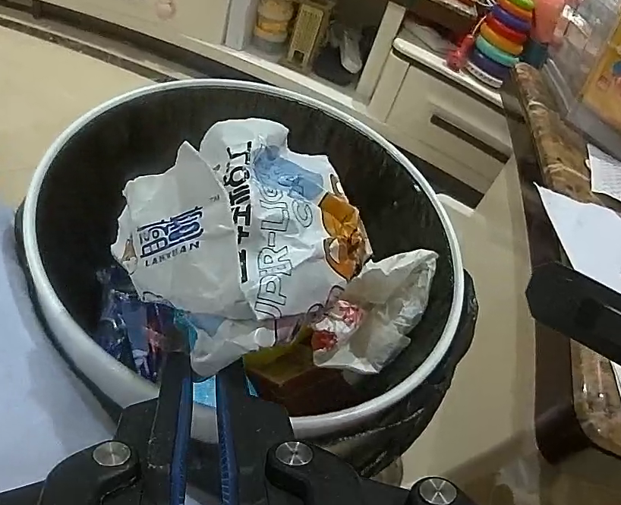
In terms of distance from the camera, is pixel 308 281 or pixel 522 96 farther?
pixel 522 96

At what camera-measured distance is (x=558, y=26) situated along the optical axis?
2.164 ft

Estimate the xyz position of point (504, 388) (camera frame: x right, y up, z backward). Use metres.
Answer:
(0.232, -0.152, -0.496)

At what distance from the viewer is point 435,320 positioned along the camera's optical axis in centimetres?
20.3

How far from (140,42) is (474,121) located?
2.992ft

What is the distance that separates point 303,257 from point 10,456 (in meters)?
0.114

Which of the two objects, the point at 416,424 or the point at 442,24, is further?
the point at 442,24

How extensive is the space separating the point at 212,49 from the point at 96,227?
1029mm

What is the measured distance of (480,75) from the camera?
948 millimetres

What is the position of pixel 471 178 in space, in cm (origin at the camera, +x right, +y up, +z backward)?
(39.9, 17.3, -108.9)

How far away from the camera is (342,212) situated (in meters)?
0.129

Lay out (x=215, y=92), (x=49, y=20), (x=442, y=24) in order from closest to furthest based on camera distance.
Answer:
(x=215, y=92) → (x=442, y=24) → (x=49, y=20)

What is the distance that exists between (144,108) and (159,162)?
0.034m

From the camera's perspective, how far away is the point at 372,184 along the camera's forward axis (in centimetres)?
26.9

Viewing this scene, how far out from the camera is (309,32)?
42.62 inches

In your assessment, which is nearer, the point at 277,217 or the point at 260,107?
the point at 277,217

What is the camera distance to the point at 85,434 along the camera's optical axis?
13.3cm

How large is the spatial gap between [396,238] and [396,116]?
2.909 feet

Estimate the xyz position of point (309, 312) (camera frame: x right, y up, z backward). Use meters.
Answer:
(0.000, -0.015, -0.114)

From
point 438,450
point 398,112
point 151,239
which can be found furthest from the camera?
point 398,112

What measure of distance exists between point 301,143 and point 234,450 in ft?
0.727

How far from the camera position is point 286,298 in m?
0.106

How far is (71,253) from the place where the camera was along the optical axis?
18.7cm
